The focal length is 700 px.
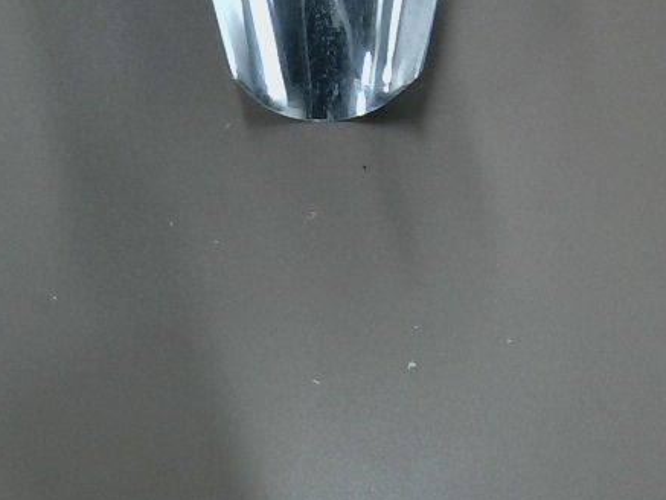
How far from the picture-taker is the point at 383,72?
0.256 metres

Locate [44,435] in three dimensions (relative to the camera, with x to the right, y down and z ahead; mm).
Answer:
(-115, 74, 276)

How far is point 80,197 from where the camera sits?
27.3 cm

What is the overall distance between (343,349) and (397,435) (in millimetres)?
41

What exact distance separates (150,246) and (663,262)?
0.664ft

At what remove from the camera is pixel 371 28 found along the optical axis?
251mm

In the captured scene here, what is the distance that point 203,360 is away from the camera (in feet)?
0.911

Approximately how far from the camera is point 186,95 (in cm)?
27.3

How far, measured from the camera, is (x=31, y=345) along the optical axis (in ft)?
0.901

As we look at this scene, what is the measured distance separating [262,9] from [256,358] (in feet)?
0.432

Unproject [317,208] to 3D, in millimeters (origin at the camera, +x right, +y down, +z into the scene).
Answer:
(-6, -16, 276)

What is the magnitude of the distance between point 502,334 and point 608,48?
0.118 m

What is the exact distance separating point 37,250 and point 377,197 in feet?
0.444

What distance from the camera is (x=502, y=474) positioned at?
0.933 ft

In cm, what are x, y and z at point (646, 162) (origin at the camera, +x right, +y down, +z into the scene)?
(12.2, -3.4, 28.1)

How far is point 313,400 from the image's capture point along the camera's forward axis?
0.280 metres

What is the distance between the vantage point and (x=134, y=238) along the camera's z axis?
274 millimetres

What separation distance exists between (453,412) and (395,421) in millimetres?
23
